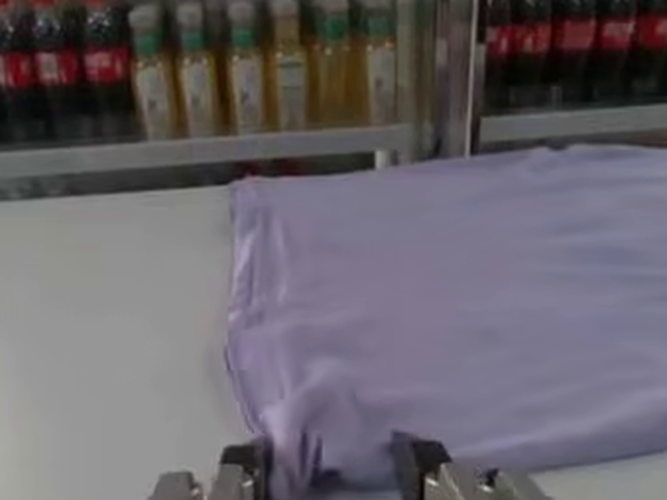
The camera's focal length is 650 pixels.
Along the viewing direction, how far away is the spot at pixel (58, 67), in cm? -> 98.7 cm.
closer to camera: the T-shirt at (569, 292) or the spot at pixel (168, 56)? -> The T-shirt at (569, 292).
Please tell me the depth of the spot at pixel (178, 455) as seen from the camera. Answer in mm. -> 258 mm.
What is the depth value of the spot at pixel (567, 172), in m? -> 0.555 m.
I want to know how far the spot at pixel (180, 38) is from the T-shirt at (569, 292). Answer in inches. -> 32.7 in.
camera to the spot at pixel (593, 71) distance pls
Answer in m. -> 1.151 m.
